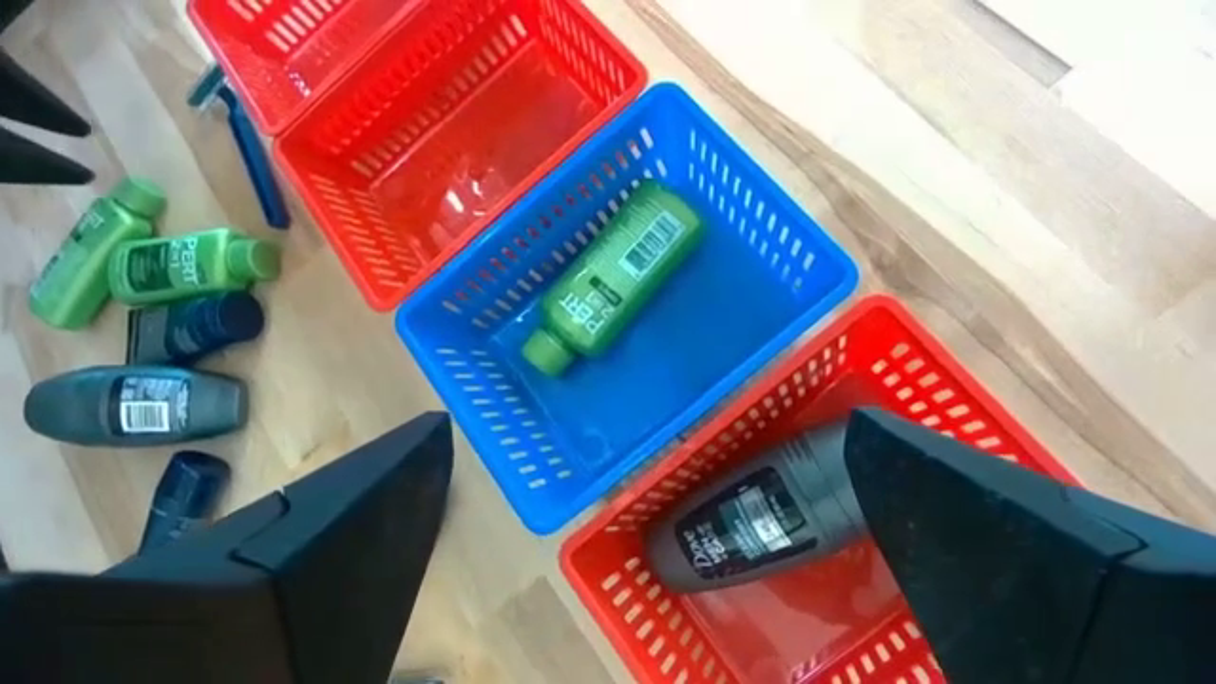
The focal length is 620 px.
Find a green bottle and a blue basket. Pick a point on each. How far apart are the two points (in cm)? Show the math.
Green bottle: pixel (601, 293), depth ≈ 26.9 cm
Blue basket: pixel (563, 430), depth ≈ 29.2 cm
Difference across the image ≈ 6.5 cm
Depth difference = 29.2 − 26.9 = 2.3 cm
Straight-line distance = √(difference across the image² + depth difference²) = √(6.5² + 2.3²) = 6.9 cm
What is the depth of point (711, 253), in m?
0.285
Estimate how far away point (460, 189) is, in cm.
32.8
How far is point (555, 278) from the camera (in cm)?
30.5
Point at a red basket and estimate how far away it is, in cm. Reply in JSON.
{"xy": [812, 626], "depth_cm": 25.3}
